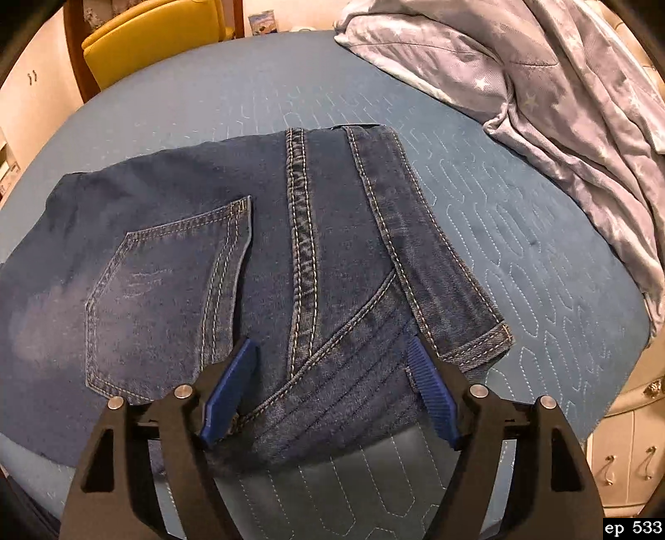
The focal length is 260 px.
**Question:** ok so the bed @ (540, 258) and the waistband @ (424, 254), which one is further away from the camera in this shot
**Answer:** Farther: the bed

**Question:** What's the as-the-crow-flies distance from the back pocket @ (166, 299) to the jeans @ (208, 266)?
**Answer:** About 1.3 in apart.

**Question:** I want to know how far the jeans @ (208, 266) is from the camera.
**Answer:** Around 5.2 in.

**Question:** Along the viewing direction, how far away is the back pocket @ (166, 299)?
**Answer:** I'd say 5.0 in.

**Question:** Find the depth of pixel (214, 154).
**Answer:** 6.3 in from the camera.

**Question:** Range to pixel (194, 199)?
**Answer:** Maybe 6.1 in.

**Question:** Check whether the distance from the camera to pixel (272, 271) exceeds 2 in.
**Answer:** Yes.

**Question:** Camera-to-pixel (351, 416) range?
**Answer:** Maybe 4.4 in.

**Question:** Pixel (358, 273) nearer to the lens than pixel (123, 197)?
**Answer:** Yes.

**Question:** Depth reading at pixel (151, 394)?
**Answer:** Looks like 3.9 in.

